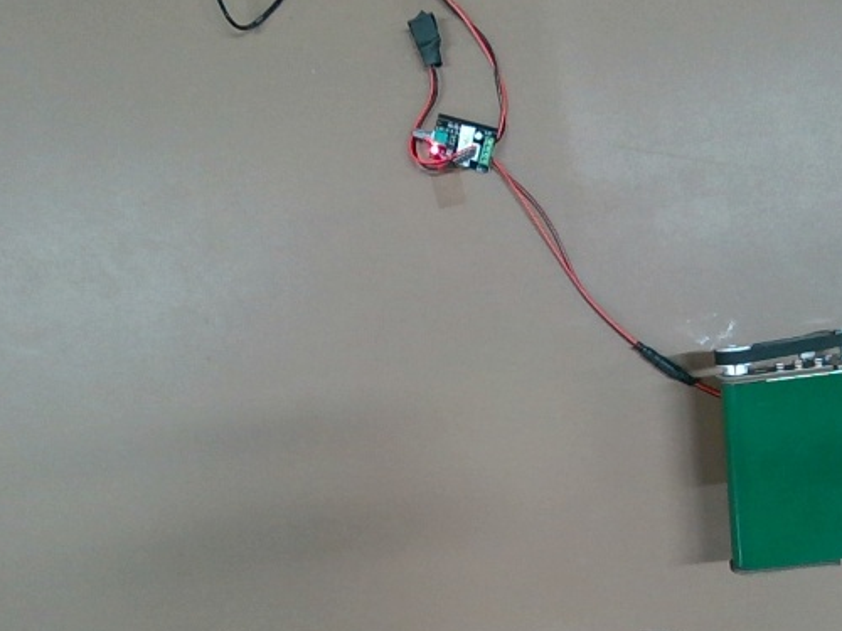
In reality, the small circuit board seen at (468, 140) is 35 millimetres wide.
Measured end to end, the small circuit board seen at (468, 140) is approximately 49 millimetres.
